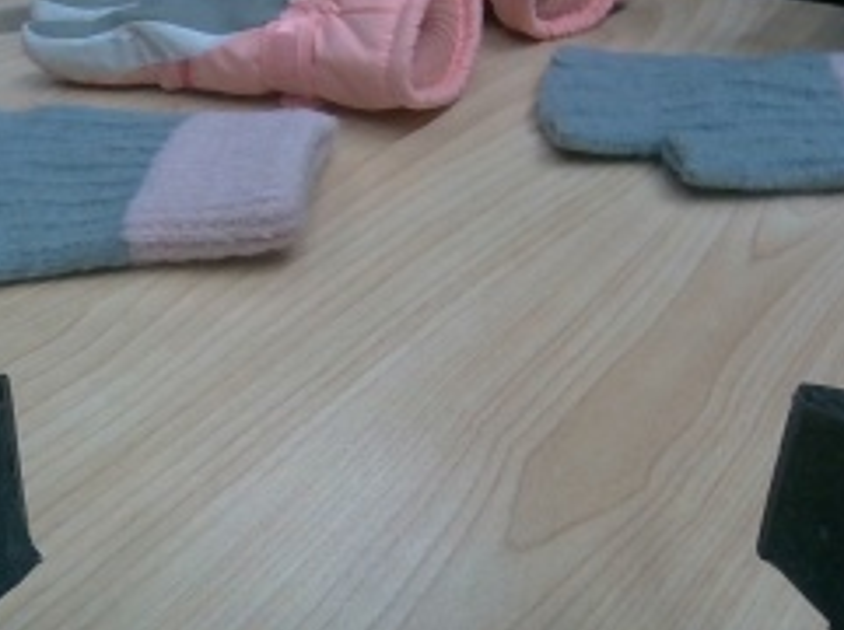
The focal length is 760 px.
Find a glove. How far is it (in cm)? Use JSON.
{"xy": [344, 33], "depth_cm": 27.2}
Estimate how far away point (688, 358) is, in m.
0.18
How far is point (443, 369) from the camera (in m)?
0.19
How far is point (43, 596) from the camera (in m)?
0.14
